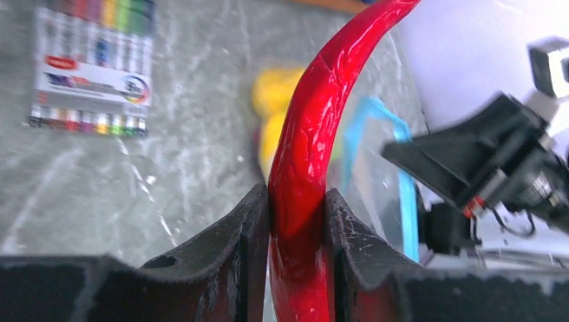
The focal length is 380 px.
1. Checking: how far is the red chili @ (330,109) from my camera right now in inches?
about 5 in
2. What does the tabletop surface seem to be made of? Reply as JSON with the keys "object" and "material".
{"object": "tabletop surface", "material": "stone or a stone-look finish"}
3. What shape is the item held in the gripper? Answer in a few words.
Long and slightly curved
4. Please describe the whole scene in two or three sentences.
A black gripper holds a shiny red, chili-shaped object over a grey surface with pale veins. A pack of colourful pens or markers lies at the upper left, and a blurry yellow object sits behind the red one. On the right are a blue-edged item and some dark, spiky shapes against a pale background.
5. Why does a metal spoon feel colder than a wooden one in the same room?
Metal conducts heat away from your hand faster than wood does.
